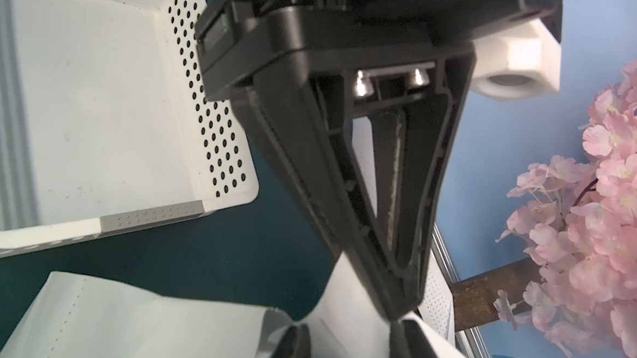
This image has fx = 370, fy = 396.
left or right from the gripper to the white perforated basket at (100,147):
left
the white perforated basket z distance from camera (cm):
37
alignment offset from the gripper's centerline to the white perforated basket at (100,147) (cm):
25 left, then 8 down
